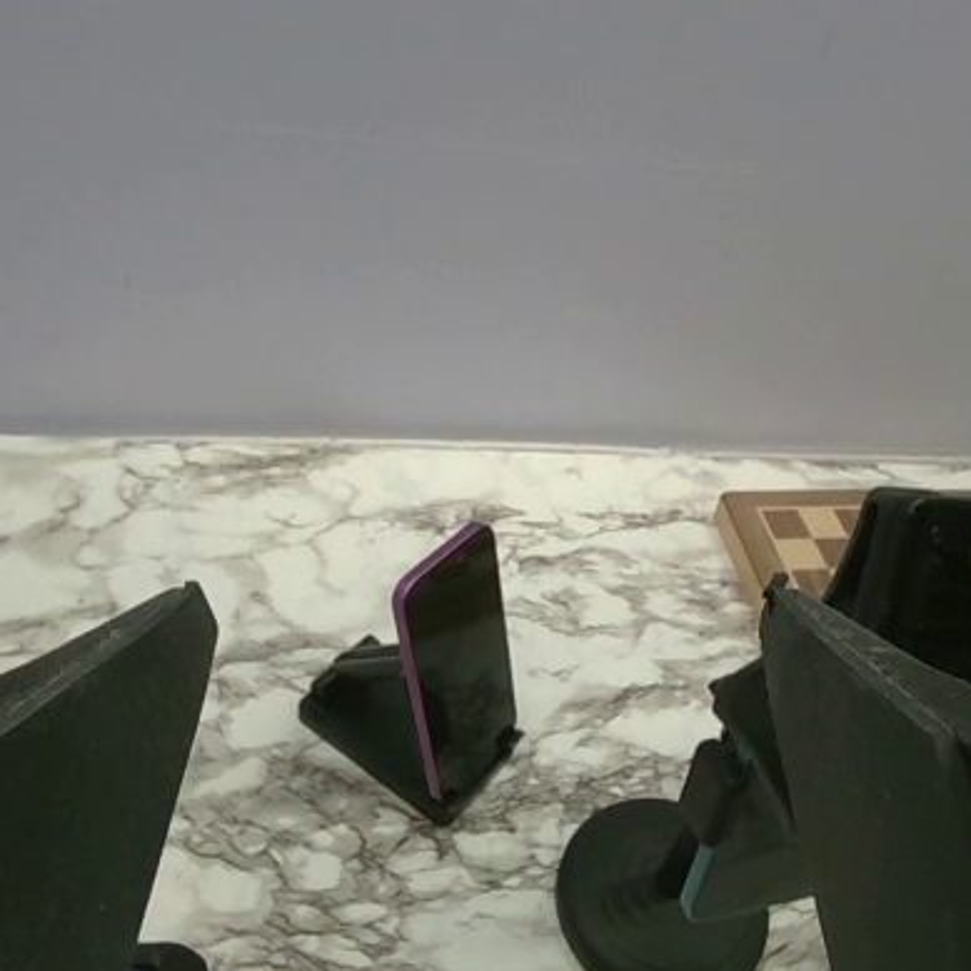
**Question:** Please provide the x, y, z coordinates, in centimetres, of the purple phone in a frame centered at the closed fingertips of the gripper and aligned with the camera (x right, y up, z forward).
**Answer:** [-3.0, -3.3, 32.9]

